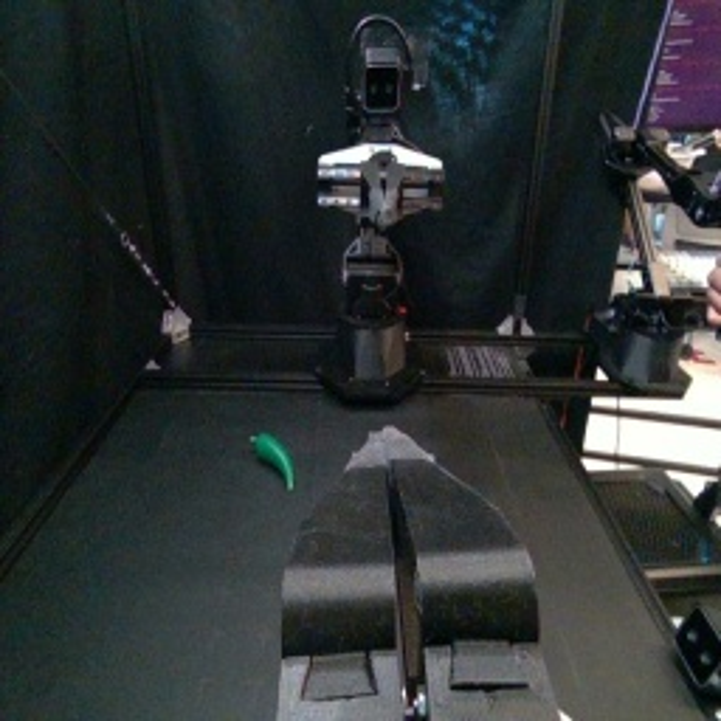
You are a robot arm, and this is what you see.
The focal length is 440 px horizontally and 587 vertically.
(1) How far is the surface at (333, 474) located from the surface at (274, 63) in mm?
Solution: 678
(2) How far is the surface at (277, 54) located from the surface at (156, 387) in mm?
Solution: 575
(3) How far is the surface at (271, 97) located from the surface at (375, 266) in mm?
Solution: 411
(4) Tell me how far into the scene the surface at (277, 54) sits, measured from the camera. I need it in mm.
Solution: 927
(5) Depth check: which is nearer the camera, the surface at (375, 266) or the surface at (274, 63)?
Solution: surface at (375, 266)
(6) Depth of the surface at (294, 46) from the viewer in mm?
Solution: 920
